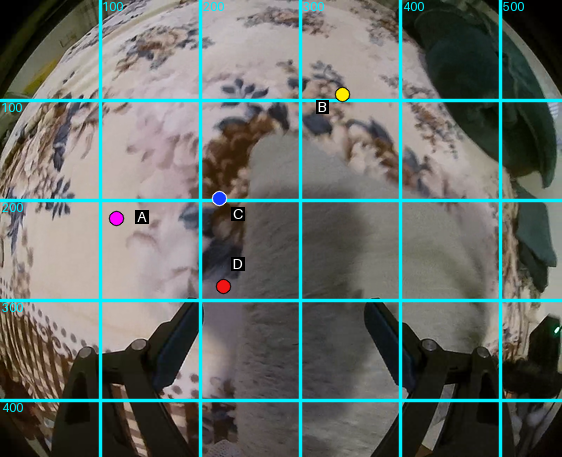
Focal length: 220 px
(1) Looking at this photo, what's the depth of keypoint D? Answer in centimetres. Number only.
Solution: 20.0
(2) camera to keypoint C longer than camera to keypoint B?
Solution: Nope
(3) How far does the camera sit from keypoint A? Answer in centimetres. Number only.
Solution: 18.2
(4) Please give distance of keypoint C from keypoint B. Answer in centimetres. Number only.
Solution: 25.1
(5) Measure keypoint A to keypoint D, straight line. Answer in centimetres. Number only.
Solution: 14.3
